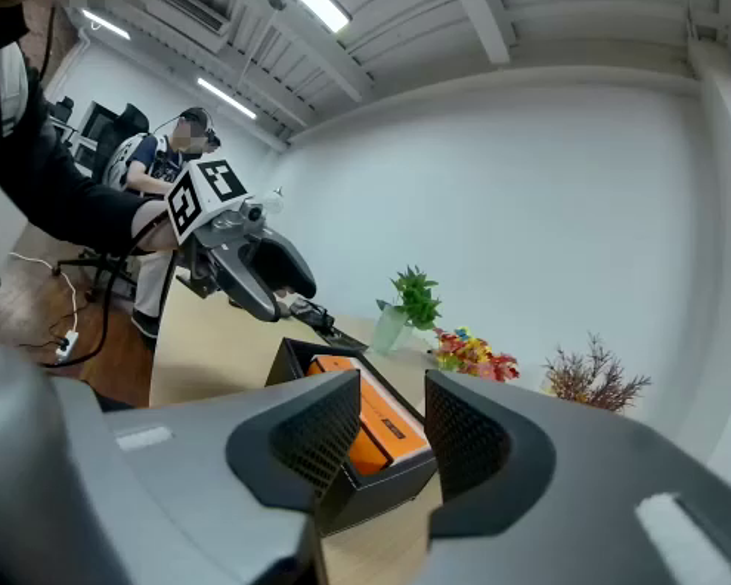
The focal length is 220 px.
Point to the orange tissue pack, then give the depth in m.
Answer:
(375, 426), 0.197 m

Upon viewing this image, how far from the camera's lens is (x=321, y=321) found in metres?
0.616

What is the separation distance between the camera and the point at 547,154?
790 mm

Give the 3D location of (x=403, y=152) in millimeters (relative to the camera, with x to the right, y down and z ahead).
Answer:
(289, -1127, 1565)

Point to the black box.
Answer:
[375, 492]

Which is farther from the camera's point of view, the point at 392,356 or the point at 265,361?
the point at 392,356

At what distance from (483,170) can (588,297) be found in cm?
89.0

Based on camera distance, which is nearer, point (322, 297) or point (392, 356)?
point (392, 356)

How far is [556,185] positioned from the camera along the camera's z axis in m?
0.761

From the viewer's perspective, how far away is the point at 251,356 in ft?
1.253

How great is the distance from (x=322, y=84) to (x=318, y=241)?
2.391 meters

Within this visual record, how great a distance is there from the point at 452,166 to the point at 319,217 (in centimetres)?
146.6

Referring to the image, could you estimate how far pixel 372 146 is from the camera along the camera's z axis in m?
1.883

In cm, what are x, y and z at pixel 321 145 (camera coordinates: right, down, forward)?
(-69.2, -207.4, 278.2)

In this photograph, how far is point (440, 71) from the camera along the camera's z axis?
1309 mm

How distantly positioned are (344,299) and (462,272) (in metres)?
0.928

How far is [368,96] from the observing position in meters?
2.024

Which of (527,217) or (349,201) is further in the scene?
(349,201)

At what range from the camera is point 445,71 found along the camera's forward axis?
1.269 metres
